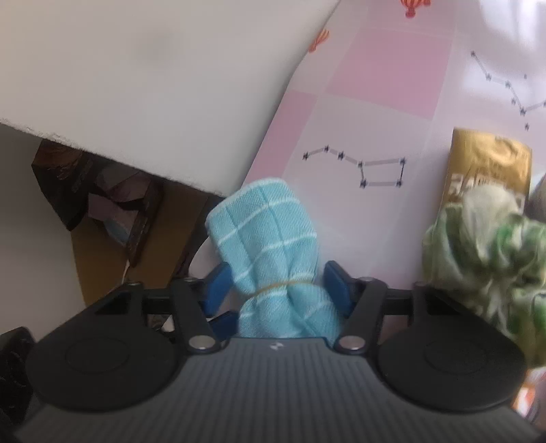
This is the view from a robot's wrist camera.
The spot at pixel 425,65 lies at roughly 15 centimetres from the camera.
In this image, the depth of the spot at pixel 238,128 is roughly 19 centimetres.
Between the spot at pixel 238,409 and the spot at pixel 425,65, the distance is 23 centimetres.
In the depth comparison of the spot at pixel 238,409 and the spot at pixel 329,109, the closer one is the spot at pixel 238,409.
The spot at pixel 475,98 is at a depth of 13 centimetres.
